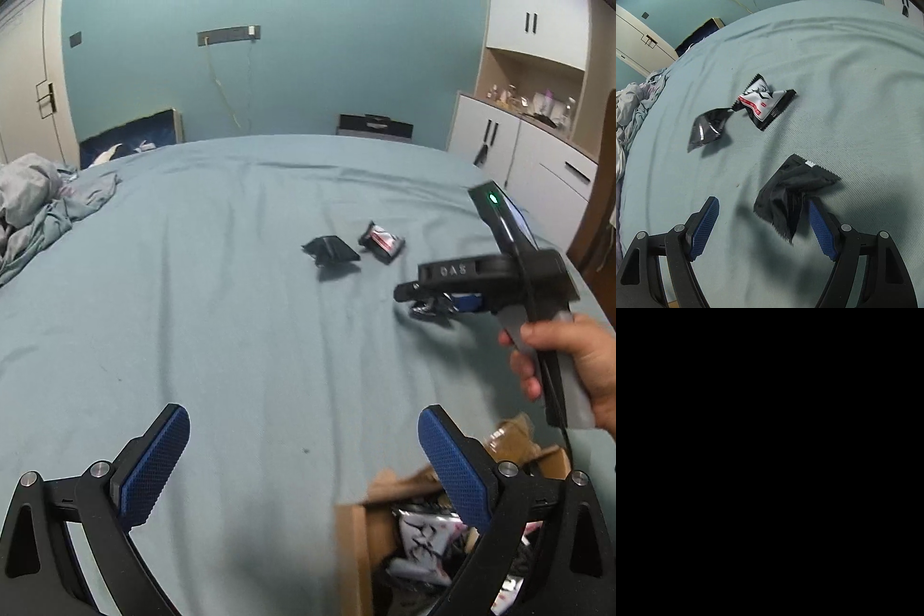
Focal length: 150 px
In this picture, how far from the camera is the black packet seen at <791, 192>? Somewhere near 10.5 cm.
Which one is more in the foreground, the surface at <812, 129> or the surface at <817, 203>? It's the surface at <817, 203>.
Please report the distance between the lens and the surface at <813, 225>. Estimated at 9.4 cm.
